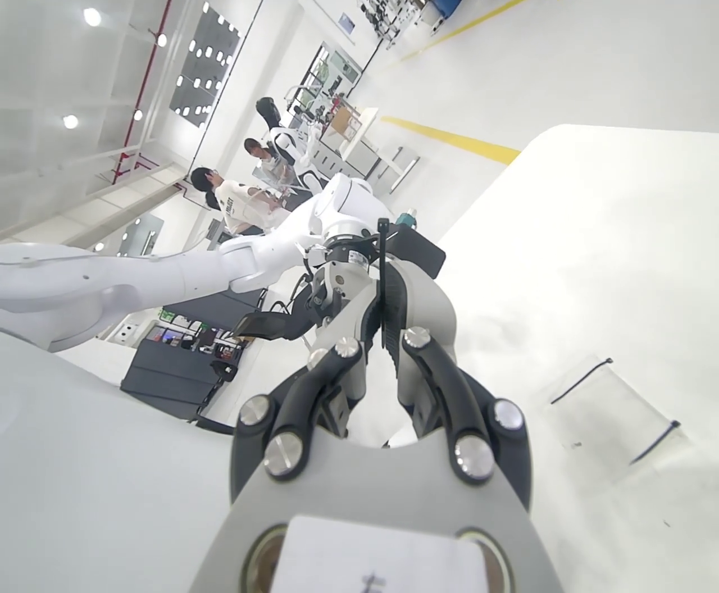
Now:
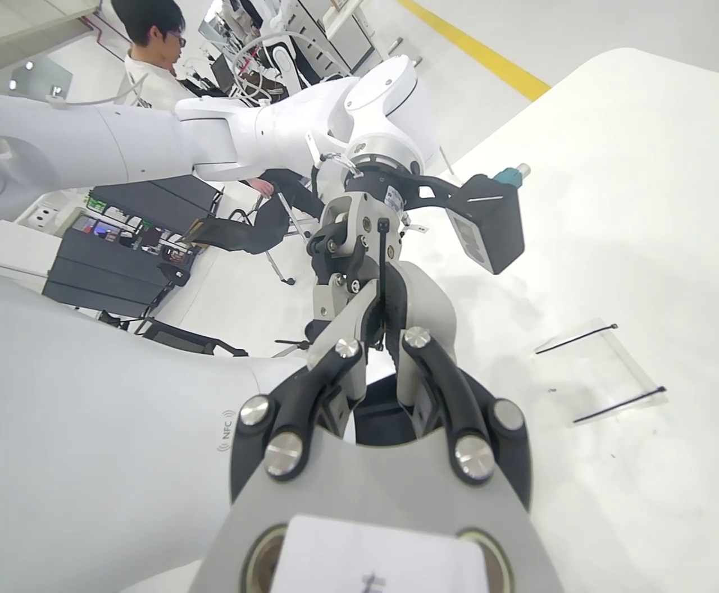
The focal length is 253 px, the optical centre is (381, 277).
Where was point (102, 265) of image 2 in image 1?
[165, 369]
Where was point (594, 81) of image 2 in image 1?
[541, 151]
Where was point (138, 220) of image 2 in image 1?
[198, 324]
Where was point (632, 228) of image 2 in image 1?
[606, 261]
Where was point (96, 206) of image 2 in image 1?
[167, 317]
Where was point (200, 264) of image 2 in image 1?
[246, 358]
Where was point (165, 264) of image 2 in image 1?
[217, 362]
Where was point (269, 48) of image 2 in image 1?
[301, 176]
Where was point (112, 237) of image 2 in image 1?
[176, 342]
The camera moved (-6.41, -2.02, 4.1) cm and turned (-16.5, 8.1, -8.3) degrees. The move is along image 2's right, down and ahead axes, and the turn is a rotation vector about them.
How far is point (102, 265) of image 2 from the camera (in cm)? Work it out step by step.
Match in image 1: (165, 369)
Lens distortion: small
Corrected for the turn = (165, 369) rotated by (16.5, -8.1, 8.3) degrees = (100, 263)
Parallax in x = 100 - 102 = -2 px, too small to triangulate
Depth by eye ≈ 353.9 cm
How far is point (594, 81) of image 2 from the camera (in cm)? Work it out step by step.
Match in image 1: (541, 151)
Lens distortion: small
Corrected for the turn = (541, 151) rotated by (16.5, -8.1, 8.3) degrees = (542, 87)
Parallax in x = 542 - 594 = -52 px
Pixels from centre = 542 - 381 = 161 px
Depth = (focal length * move right - pixels from centre * move ahead) / parallax = (253 * (-6.41) - 161 * 4.1) / (-52) = (-1621.73 - 660.1) / (-52) = -2281.83 / (-52) = 43.9 cm
